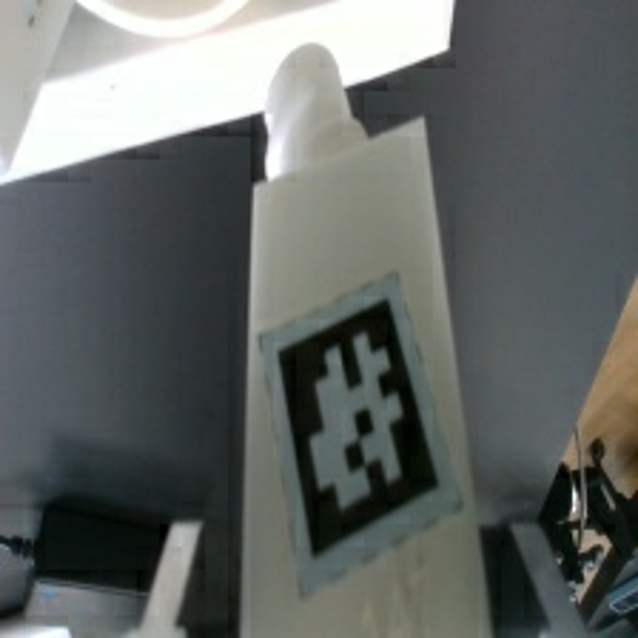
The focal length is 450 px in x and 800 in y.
pixel 66,477 distance from viewpoint = 31.7 centimetres
sensor-to-pixel 155,528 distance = 36.8 centimetres
pixel 135,249 observed depth = 23.1 centimetres
pixel 616,84 z-depth = 22.9 centimetres
which farther pixel 502,474 or pixel 474,371 = Pixel 502,474
pixel 95,163 camera range = 20.4 centimetres
